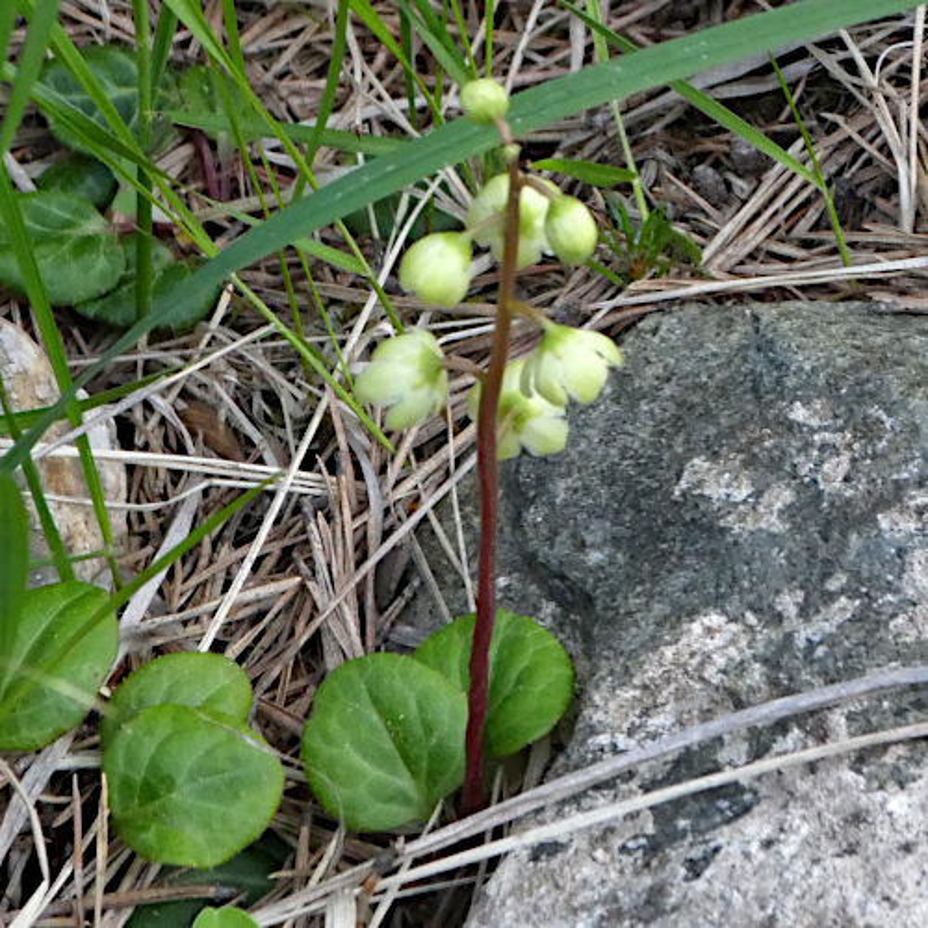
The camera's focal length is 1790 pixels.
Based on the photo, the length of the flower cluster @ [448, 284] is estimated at 5.4 centimeters.
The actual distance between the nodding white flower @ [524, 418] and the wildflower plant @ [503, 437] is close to 0.4 centimeters.
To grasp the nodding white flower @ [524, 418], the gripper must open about 1.1 centimeters.
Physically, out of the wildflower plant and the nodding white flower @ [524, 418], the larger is the wildflower plant.
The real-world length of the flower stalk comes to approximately 11.2 centimeters.
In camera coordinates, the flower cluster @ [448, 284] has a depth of 26.4 centimeters.
